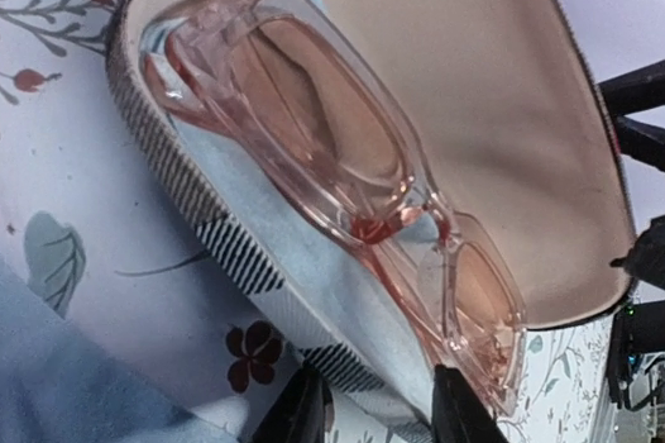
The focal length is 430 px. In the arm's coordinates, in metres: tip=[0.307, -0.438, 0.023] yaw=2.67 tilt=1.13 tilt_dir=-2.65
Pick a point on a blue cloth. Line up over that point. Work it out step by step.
Blue cloth: at (61, 410)
Where the gripper would land: (378, 385)
Offset right in the picture ≈ -0.066 m
Offset up in the picture ≈ -0.008 m
Picture right, in the arm's axes = (cos(yaw), sin(yaw)) = (cos(2.67), sin(2.67)) = (-0.891, 0.454)
Picture up, in the arm's axes = (-sin(yaw), cos(yaw)) = (-0.454, -0.891)
Move = offset right * picture right + offset up * picture up = -0.066 * (-0.891, 0.454) + (-0.008) * (-0.454, -0.891) = (0.062, -0.023) m
Target = tip + move = (0.307, -0.438) + (0.062, -0.023) = (0.369, -0.461) m
Length of the move = sqrt(0.062^2 + (-0.023)^2) = 0.066 m
Already lined up (within 0.02 m)? 0.066 >= 0.02, so no
